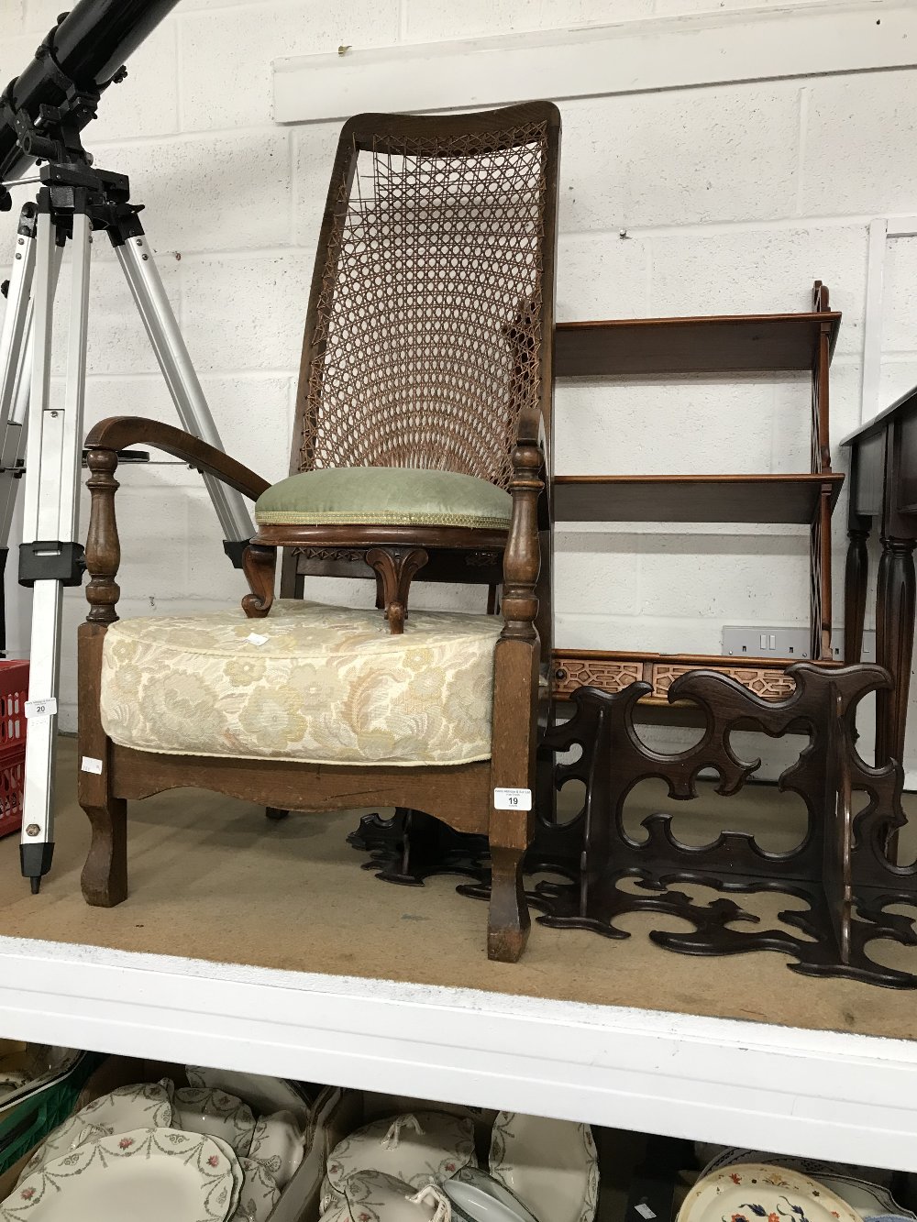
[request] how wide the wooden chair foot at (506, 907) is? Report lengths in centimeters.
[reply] Just about 4.2 centimeters.
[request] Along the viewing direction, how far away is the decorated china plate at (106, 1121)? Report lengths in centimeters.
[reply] 141.1 centimeters, roughly.
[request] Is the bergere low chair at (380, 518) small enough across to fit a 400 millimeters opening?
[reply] no
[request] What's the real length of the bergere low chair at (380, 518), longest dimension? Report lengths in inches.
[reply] My estimate is 40.8 inches.
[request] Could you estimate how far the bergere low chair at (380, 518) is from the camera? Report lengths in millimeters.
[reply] I'd say 1297 millimeters.
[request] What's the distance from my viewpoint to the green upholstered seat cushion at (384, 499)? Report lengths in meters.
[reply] 1.297 meters or so.
